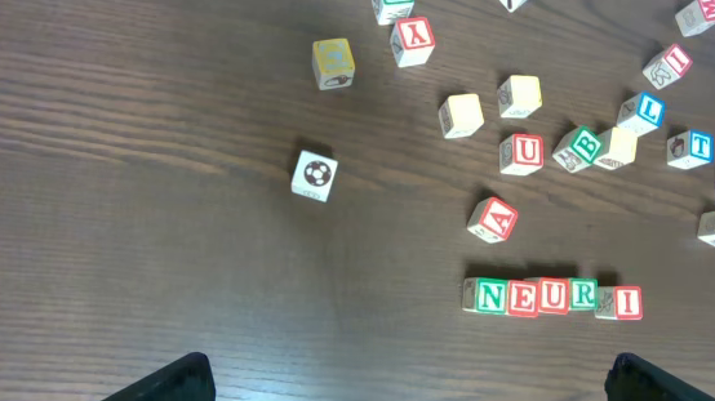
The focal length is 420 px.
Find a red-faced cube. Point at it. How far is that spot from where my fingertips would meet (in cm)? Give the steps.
Where the fingertips would meet: pixel (402, 378), depth ≈ 9.5 cm
Red-faced cube: pixel (523, 146), depth ≈ 38.7 cm
Ahead = object depth − fingertip depth = 38.7 − 9.5 = 29.2 cm
Right of the fingertips ≈ 10.8 cm
Down from the fingertips ≈ -11.2 cm
Distance = √(ahead² + right² + down²) = √(29.2² + 10.8² + (-11.2)²) = 33.1 cm
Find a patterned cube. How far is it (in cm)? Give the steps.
Pixel: (692, 145)
Edge pixels: (690, 130), (690, 168)
Size in pixels = 168 − 130 = 38 px
Real size ≈ 4.1 cm
Depth = focal length × real size ÷ size in pixels = 420 × 4.1 ÷ 38 = 45.3 cm
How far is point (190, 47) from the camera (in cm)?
35.4
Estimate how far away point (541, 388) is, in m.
0.390
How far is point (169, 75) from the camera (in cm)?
34.6
